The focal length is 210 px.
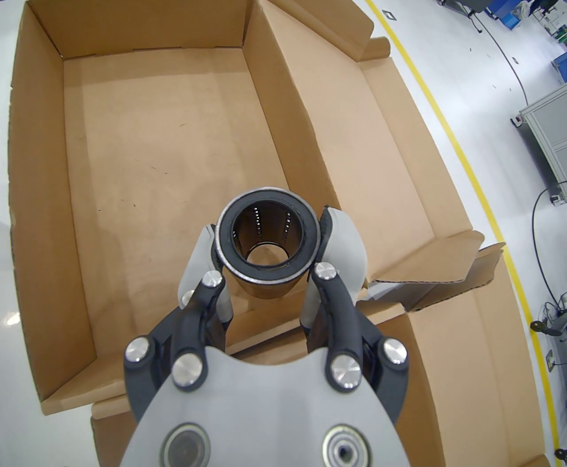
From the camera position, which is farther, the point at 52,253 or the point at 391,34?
the point at 391,34

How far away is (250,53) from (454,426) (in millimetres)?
422

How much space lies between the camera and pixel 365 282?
15.6 centimetres

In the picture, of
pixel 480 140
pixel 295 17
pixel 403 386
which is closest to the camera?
pixel 403 386

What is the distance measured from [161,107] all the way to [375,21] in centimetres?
205.1

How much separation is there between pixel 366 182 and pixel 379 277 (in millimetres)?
88

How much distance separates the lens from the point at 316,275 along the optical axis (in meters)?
0.087

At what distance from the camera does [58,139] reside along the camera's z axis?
6.99 inches

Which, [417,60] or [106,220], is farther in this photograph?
[417,60]

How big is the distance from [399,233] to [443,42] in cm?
255.6

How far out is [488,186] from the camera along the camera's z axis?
1309 millimetres

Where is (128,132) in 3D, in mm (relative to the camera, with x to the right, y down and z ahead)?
(-145, -91, 203)

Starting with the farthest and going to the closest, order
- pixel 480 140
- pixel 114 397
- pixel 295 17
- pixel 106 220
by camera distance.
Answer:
pixel 480 140, pixel 295 17, pixel 106 220, pixel 114 397

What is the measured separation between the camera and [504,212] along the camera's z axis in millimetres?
1296

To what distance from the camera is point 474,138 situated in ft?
4.606

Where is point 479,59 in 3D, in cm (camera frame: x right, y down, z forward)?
(196.3, -158.8, 178.5)

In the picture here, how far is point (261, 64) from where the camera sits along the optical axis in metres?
0.226

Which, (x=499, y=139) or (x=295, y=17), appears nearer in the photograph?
(x=295, y=17)

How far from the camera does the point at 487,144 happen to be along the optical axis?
143.6 cm

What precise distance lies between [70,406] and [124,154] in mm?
194

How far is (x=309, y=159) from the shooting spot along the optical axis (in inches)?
7.36

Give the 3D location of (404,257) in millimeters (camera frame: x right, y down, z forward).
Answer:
(124, 32, 198)

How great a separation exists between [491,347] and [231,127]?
43.6 cm
